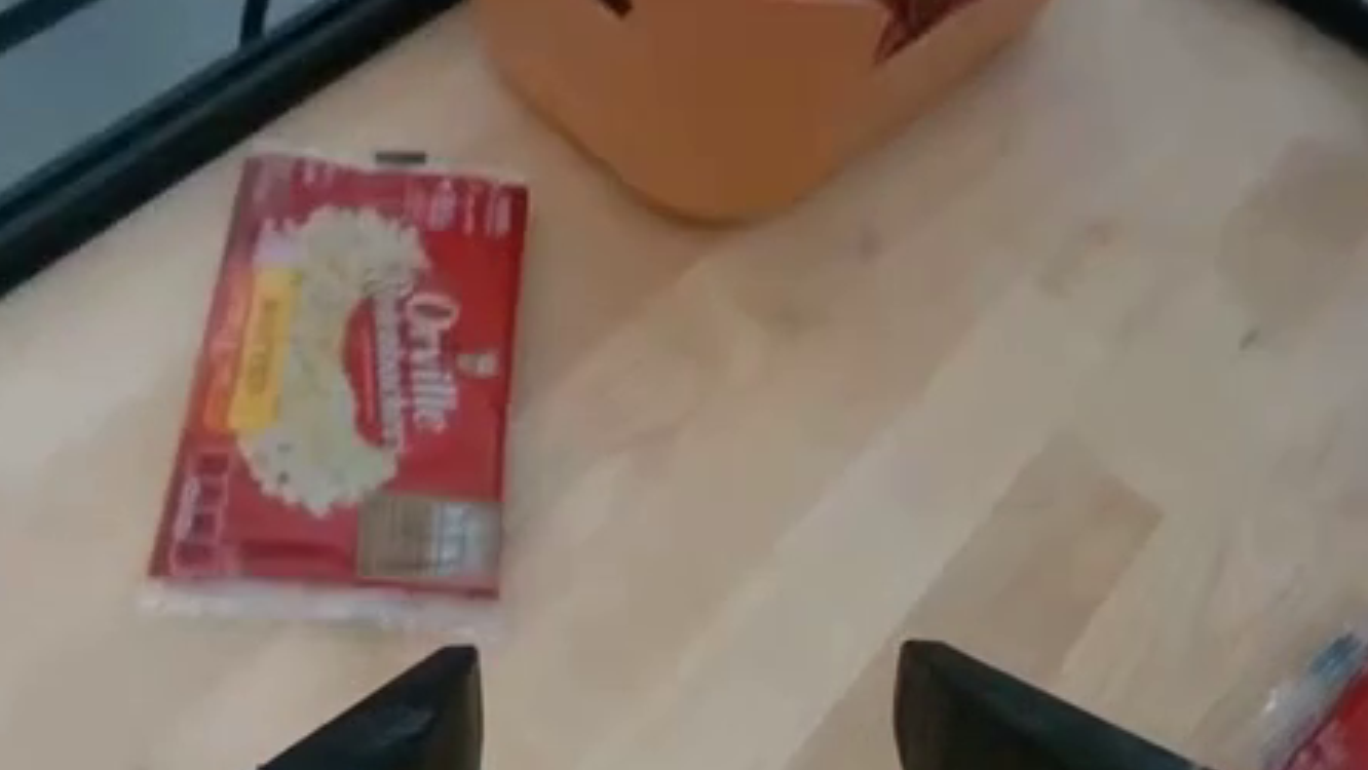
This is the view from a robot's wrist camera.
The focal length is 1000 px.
To grasp the popcorn bag, what opening width is needed? Write numbers in words.
ten centimetres
